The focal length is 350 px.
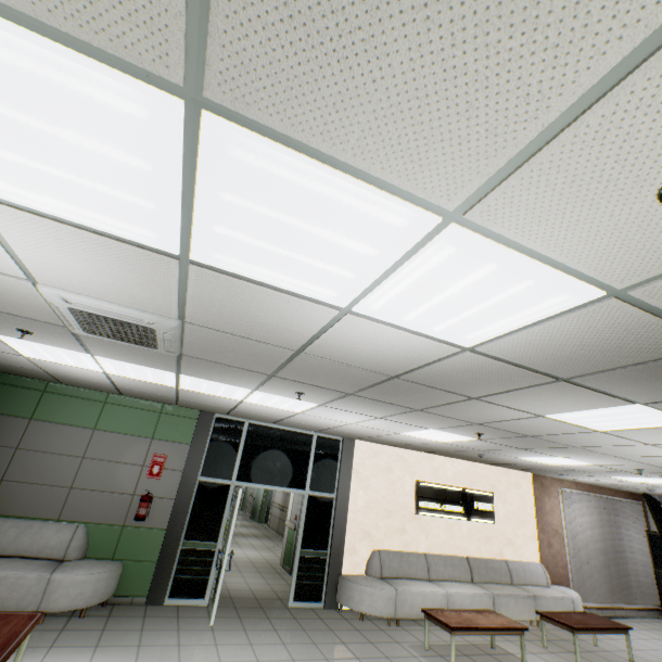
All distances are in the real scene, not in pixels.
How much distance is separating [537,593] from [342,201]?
10.5 meters

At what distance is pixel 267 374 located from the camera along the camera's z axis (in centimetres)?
399

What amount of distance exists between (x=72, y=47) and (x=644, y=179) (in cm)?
179

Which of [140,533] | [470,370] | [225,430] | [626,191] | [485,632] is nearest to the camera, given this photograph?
[626,191]

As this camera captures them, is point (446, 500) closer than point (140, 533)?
No

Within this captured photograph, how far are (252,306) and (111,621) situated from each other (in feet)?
19.5

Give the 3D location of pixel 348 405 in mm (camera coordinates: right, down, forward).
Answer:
(253, 1041, 4903)

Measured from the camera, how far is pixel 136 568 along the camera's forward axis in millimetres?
6118

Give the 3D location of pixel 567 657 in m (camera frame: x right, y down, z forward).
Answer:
(4.24, 5.84, 6.30)

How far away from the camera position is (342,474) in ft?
26.2

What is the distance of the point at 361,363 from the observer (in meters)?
3.15

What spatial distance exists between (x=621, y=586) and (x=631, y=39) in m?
14.3

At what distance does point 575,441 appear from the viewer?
16.7 feet

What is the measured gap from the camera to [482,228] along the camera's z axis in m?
1.43

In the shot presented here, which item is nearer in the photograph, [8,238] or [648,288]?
[648,288]

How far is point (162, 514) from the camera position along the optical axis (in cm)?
650

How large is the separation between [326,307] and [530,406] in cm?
280

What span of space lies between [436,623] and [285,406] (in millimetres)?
4306

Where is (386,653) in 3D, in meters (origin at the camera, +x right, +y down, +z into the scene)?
(0.86, 4.98, 5.45)

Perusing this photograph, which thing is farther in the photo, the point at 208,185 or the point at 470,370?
the point at 470,370

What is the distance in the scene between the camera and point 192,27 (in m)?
0.90

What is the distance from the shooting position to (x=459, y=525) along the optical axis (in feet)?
28.7

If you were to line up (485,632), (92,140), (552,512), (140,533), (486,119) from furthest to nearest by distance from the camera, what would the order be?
(552,512)
(140,533)
(485,632)
(92,140)
(486,119)
